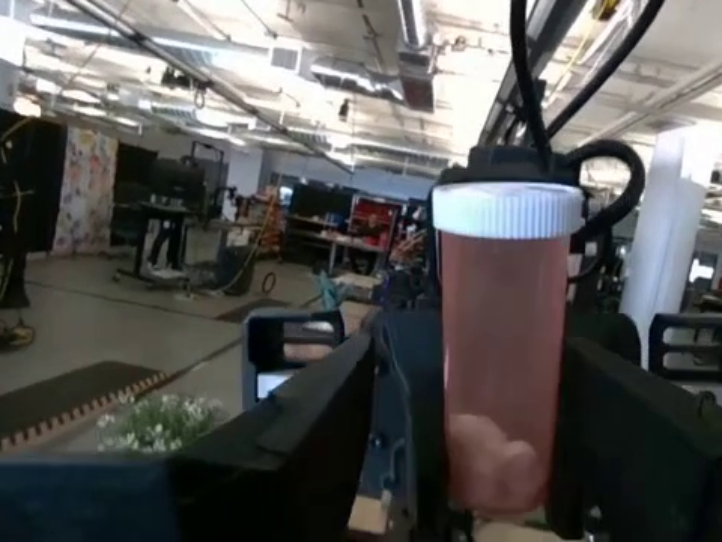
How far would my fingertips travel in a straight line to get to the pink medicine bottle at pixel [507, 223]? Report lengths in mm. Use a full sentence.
The straight-line distance between the gripper tips and the pink medicine bottle at pixel [507, 223] is 37 mm.
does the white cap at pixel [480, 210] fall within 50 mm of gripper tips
yes
